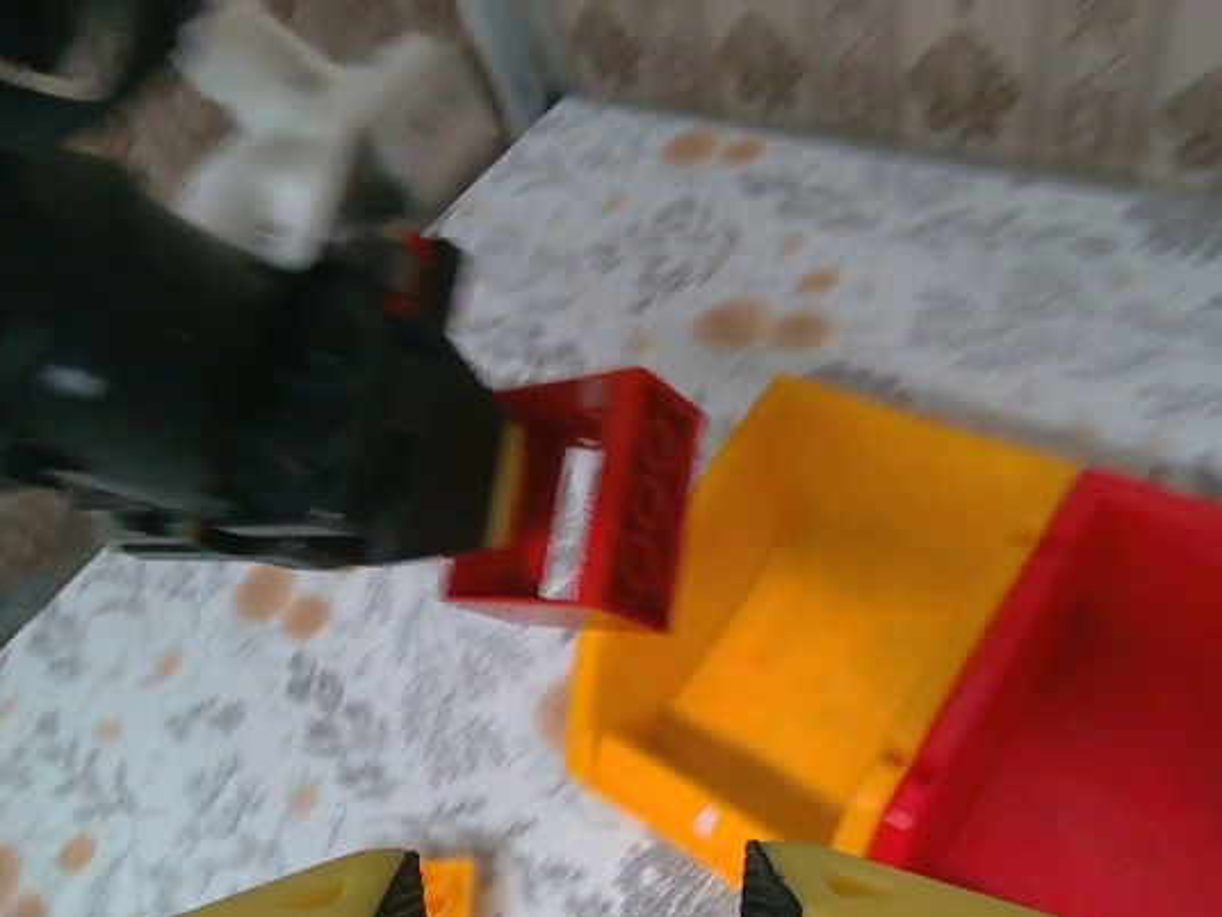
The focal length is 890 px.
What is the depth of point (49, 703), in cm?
52.0
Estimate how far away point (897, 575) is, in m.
0.38
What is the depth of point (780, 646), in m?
0.38
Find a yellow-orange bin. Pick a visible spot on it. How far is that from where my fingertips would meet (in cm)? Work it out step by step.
Where the fingertips would meet: pixel (583, 886), depth ≈ 9.3 cm
Yellow-orange bin: pixel (862, 534), depth ≈ 39.9 cm
Ahead = object depth - fingertip depth = 39.9 - 9.3 = 30.6 cm
Right of the fingertips ≈ 12.9 cm
Down from the fingertips ≈ -4.1 cm
Total distance = sqrt(ahead^2 + right^2 + down^2) = sqrt(30.6^2 + 12.9^2 + (-4.1)^2) = 33.5 cm
